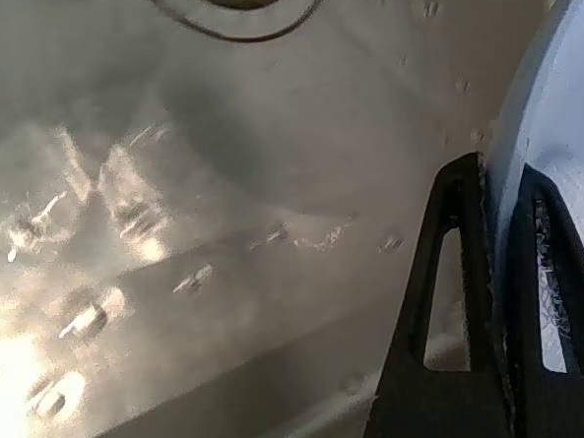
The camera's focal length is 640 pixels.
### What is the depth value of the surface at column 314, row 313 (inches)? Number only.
14

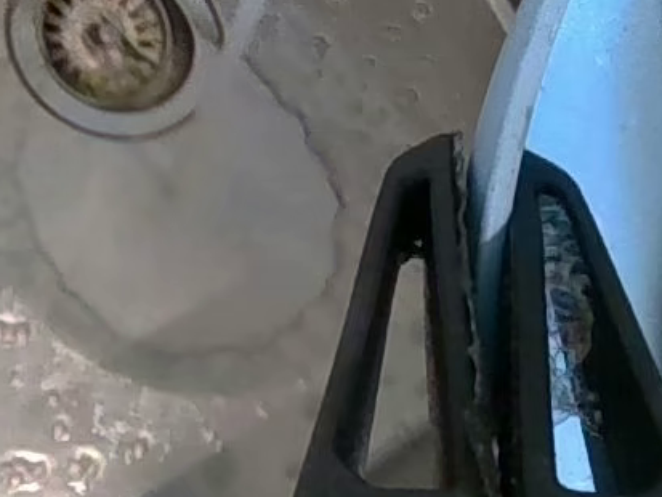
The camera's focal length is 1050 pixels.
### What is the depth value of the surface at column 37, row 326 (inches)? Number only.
20

